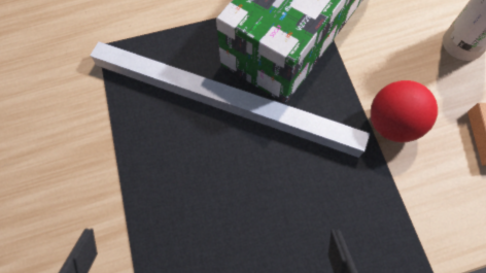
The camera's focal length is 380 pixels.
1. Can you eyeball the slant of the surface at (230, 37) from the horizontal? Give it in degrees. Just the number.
90
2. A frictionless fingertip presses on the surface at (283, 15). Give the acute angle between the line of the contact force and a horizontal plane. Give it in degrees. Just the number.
90
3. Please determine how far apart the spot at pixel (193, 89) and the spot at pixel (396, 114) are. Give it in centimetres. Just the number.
18.9
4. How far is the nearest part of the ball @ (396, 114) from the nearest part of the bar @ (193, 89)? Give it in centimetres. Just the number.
0.7
